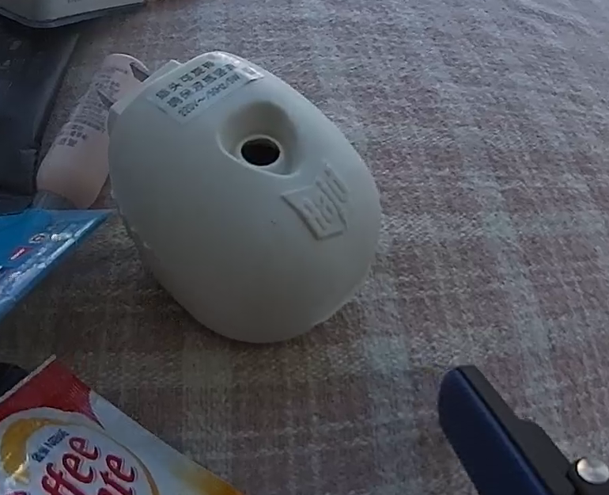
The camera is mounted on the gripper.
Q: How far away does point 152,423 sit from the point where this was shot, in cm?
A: 11.0 centimeters
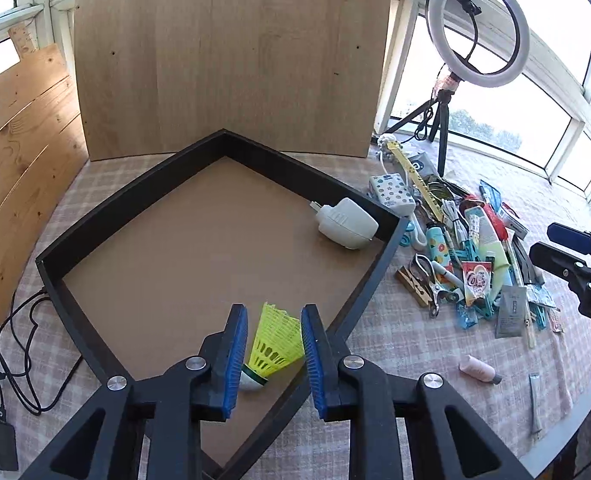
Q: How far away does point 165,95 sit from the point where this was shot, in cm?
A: 35.3 centimeters
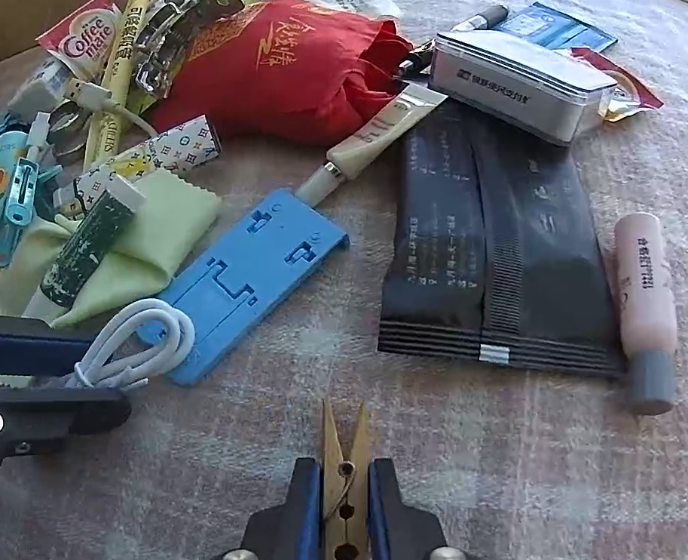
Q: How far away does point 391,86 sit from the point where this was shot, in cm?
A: 19.2 centimeters
